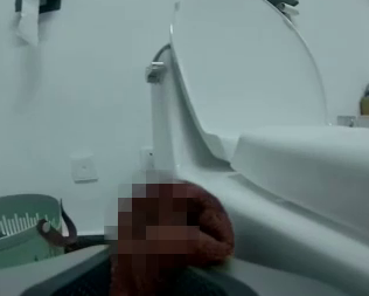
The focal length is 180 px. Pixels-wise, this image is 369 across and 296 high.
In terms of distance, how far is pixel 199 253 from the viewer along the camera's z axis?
79 millimetres

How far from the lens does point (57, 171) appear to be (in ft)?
1.711

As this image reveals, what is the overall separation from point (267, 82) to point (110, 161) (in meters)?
0.516

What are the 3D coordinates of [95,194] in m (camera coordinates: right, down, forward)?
(-0.318, 0.170, 0.567)

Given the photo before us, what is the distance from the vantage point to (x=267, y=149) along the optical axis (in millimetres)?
128

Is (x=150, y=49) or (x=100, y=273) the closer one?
(x=100, y=273)

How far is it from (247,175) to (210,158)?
106 millimetres

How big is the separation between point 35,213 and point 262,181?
0.585 metres

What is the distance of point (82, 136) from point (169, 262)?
592 millimetres

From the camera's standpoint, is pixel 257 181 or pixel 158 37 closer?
pixel 257 181

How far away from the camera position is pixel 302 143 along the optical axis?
0.329ft

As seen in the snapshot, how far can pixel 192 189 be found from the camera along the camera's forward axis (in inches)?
3.93

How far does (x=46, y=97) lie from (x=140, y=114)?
35.8 centimetres

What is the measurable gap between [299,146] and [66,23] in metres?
0.805

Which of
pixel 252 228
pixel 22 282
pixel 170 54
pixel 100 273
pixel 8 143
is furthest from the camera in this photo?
pixel 8 143

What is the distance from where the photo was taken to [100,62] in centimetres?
55.4

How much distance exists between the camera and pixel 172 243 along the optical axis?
0.081 m

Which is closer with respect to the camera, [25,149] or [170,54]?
[170,54]

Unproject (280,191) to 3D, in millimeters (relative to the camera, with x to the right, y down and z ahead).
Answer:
(61, 26, 108)

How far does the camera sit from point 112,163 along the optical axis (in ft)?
1.910

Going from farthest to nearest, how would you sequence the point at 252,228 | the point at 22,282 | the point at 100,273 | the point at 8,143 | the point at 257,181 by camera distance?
the point at 8,143 → the point at 257,181 → the point at 252,228 → the point at 100,273 → the point at 22,282

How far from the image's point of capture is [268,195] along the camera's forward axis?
0.411 feet

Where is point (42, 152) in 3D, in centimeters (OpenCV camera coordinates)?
(-50.3, 1.1, 50.1)
